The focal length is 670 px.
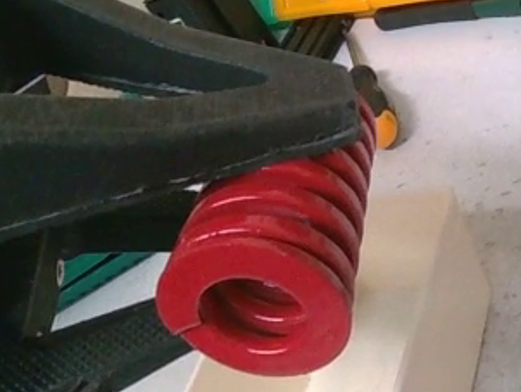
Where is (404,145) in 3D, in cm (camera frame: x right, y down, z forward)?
(9.9, -3.4, 45.0)

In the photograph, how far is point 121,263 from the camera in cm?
53.4

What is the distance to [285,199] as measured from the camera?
0.10 metres

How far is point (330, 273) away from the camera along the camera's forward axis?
0.314 ft

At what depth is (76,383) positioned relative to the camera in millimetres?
90

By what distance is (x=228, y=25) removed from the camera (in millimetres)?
603

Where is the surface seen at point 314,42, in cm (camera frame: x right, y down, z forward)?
(5.0, -13.8, 59.6)

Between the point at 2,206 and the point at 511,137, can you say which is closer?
the point at 2,206

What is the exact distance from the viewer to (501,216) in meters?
0.36

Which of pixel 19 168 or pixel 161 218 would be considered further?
pixel 161 218

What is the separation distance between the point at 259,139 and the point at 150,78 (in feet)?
0.09

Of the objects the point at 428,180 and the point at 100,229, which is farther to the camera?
the point at 428,180

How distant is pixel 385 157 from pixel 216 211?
1.197 ft

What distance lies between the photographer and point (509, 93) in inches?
16.71

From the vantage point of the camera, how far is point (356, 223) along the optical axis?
10.7cm

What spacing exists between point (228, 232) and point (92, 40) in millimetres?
46

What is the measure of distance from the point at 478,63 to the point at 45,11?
40.4cm
